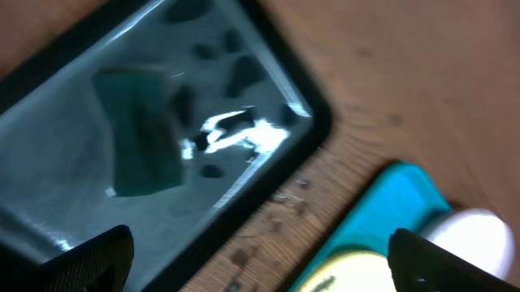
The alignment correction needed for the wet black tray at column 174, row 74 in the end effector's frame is 2.7 in left and 1.2 in up.
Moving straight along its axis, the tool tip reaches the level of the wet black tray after 5.7 in.
